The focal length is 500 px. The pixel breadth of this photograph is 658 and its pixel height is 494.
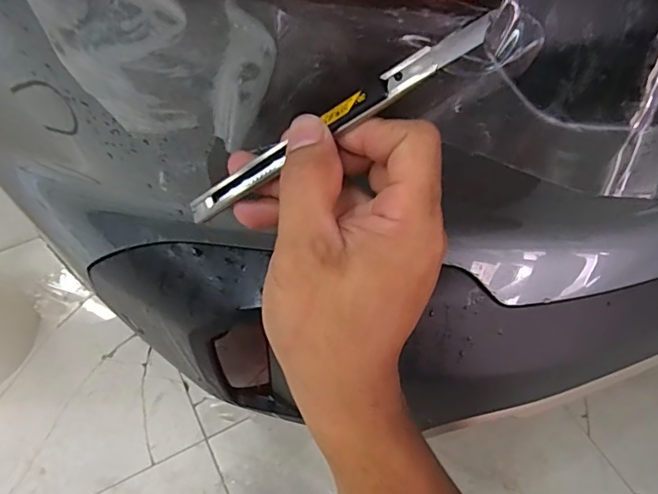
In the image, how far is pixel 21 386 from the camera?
3.068ft

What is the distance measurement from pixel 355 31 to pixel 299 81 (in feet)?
0.110

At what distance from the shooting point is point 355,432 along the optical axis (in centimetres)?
19.8

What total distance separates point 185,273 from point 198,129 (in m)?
0.113

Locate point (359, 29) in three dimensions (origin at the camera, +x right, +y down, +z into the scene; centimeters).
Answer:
(1.2, -7.7, 19.0)

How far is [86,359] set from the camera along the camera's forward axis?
96.2 cm

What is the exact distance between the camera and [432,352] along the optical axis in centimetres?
34.0

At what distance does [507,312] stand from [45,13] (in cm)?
29.4

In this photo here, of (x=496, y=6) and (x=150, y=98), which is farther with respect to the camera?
(x=150, y=98)

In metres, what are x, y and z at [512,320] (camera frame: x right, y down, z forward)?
(0.128, 0.052, 0.340)

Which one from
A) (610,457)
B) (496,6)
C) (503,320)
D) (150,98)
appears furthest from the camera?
(610,457)

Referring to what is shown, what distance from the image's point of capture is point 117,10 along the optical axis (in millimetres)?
198

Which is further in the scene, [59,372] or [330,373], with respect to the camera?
[59,372]

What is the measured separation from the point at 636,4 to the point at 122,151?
0.934ft

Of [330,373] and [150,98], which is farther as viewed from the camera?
[150,98]

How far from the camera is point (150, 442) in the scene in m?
0.867

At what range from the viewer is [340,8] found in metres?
0.184

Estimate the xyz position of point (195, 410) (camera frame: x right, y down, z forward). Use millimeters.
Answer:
(-237, 295, 892)

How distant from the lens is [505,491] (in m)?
0.793

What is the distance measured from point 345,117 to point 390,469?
14.3cm

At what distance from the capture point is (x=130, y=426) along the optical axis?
2.909 ft

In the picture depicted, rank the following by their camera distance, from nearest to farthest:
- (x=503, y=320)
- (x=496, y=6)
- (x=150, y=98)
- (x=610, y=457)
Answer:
(x=496, y=6), (x=150, y=98), (x=503, y=320), (x=610, y=457)

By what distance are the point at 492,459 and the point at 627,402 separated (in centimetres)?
27.7
